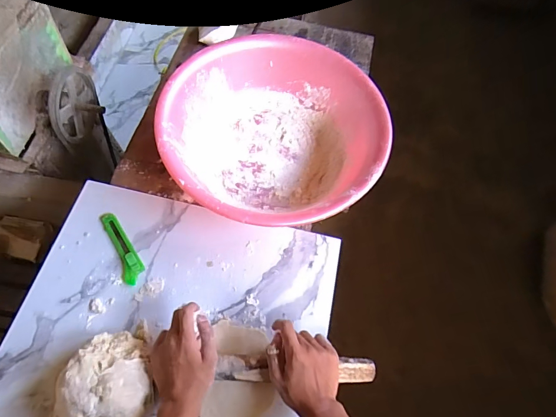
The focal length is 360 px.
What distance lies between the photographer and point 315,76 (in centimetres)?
76.3

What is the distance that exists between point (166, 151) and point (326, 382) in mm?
431

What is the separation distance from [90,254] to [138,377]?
23.8 cm

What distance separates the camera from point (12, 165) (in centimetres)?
85.9

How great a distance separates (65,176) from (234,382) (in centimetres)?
79.4

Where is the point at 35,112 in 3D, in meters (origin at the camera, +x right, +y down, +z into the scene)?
(-0.635, -0.251, 0.900)

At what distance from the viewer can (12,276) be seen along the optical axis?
3.056 feet

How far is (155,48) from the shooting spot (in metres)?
2.015

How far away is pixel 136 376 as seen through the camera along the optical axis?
0.486m

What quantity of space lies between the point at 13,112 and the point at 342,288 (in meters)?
1.219

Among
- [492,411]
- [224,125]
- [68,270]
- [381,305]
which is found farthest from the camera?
[492,411]

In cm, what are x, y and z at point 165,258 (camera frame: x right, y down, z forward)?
(-19.8, 8.8, 61.7)

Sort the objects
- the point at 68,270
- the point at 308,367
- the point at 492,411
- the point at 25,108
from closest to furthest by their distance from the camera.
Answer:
1. the point at 308,367
2. the point at 68,270
3. the point at 25,108
4. the point at 492,411

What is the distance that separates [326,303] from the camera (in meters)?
0.612

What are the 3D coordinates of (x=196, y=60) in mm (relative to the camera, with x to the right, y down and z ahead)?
(-159, -288, 689)

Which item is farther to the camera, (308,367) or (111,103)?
(111,103)

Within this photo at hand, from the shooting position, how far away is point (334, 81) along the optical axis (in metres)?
0.746

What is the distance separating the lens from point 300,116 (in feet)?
2.602

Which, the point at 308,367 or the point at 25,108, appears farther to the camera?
the point at 25,108

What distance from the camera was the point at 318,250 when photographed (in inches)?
25.88

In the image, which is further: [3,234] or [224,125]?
[3,234]

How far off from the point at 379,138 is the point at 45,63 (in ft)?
2.848

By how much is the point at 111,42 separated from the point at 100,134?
3.261 feet
